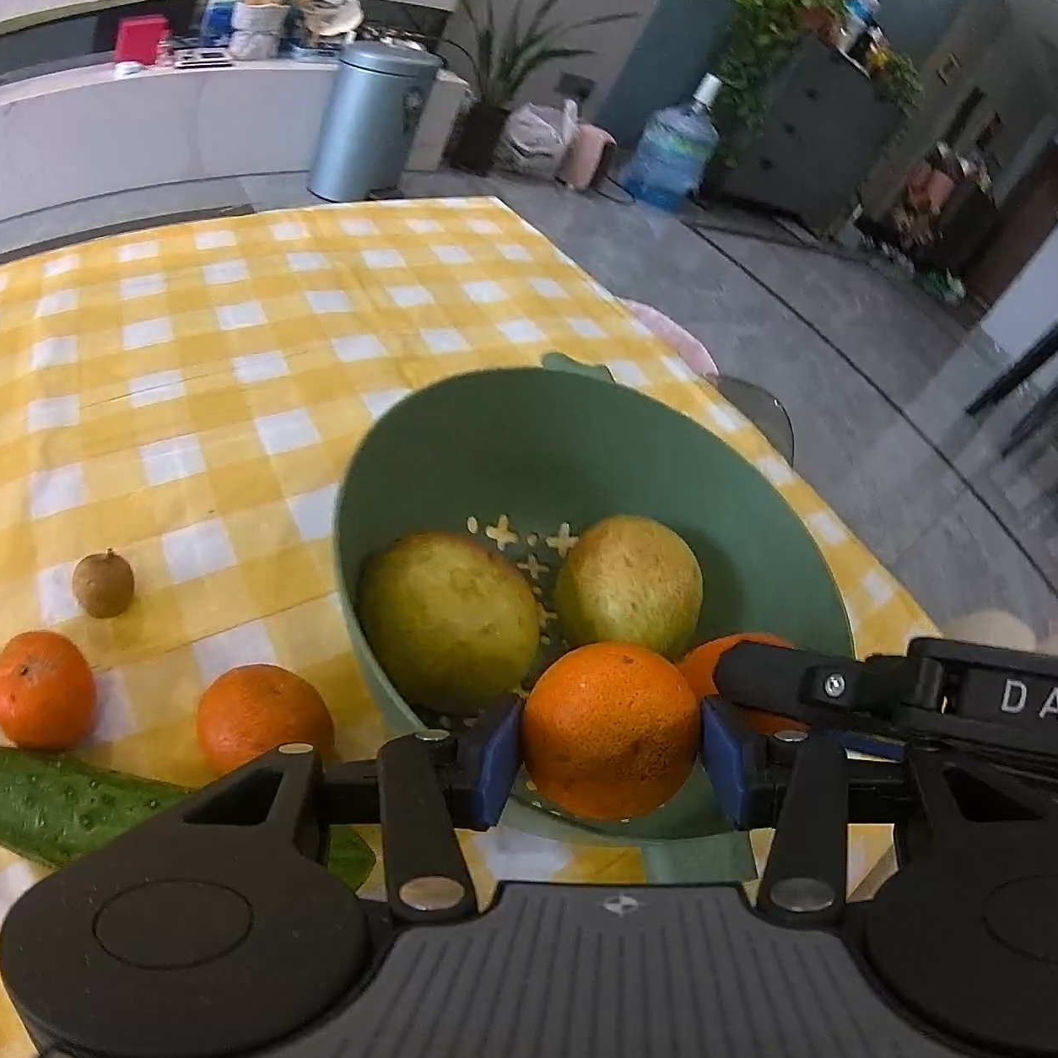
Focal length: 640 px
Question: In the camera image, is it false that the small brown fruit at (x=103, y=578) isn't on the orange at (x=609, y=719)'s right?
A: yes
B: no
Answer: B

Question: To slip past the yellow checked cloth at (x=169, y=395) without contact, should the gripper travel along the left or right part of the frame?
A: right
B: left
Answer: A

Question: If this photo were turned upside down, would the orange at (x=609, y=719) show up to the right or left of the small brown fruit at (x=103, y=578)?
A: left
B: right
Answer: A

